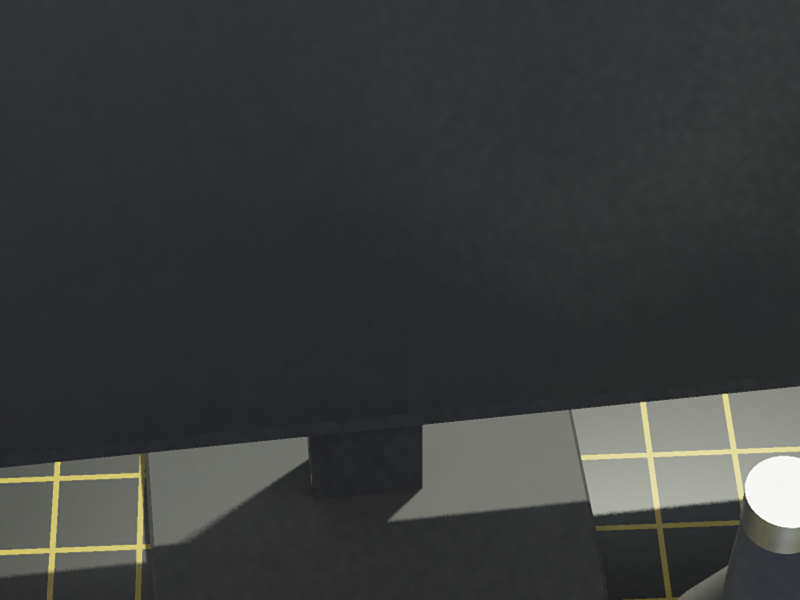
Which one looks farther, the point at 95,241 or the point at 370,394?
the point at 370,394

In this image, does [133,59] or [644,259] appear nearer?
[133,59]

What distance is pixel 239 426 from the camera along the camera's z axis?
1095 millimetres

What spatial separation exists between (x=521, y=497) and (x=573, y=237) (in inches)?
7.77

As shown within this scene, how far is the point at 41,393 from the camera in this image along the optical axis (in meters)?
1.057

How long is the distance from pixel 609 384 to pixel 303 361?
0.491ft

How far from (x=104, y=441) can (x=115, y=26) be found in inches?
10.57

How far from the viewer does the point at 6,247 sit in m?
0.977

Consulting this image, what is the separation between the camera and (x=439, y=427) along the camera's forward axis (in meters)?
1.195

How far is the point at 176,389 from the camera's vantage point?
1.067m

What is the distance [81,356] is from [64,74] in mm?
178

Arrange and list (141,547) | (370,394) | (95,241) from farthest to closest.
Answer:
1. (141,547)
2. (370,394)
3. (95,241)

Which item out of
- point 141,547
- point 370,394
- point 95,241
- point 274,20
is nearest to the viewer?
point 274,20

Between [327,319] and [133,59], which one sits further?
[327,319]

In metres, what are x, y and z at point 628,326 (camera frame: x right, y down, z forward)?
(0.105, 0.012, 1.071)

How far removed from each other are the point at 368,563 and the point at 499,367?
0.130 meters

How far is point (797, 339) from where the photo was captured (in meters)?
1.095

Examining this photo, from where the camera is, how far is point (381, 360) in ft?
3.506

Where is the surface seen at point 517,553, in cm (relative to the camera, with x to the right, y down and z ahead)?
(5.8, 12.5, 114.7)

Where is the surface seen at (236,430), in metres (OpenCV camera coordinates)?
(-0.077, 0.061, 1.097)

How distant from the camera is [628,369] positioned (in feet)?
3.599

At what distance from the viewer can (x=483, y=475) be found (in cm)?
117.6

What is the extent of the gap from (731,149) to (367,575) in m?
0.296
